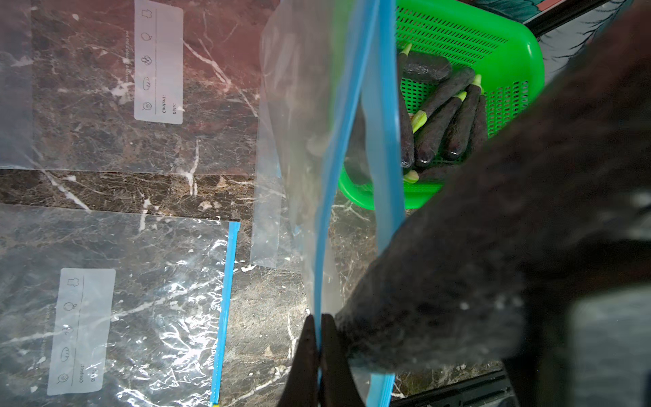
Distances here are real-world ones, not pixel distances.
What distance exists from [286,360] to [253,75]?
0.40 metres

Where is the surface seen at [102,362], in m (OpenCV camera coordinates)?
(-0.266, 0.190, 0.279)

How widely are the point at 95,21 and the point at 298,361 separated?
0.41 metres

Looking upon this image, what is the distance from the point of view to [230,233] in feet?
1.05

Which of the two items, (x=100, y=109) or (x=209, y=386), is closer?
(x=100, y=109)

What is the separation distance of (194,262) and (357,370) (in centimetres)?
29.1

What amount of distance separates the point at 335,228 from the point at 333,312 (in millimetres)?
124

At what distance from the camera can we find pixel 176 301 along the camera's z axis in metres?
0.30

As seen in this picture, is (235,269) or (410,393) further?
(410,393)

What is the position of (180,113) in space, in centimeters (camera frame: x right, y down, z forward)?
(-18.3, -10.4, 30.0)

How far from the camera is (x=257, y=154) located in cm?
33.2

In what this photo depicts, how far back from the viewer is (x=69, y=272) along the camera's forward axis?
0.27 meters

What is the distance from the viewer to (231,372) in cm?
32.7

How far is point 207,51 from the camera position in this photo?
0.31 meters

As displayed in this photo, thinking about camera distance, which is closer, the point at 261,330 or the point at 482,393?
the point at 261,330

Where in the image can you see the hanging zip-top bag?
(299, 106)

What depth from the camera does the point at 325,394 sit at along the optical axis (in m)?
0.06

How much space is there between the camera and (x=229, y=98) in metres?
0.32
